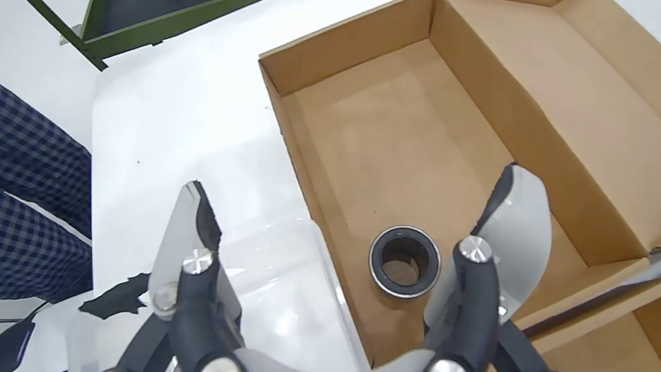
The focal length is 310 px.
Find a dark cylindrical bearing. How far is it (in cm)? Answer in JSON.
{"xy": [408, 246], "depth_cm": 23.4}
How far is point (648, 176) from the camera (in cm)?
23.5
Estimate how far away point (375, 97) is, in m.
0.353
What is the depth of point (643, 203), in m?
0.213
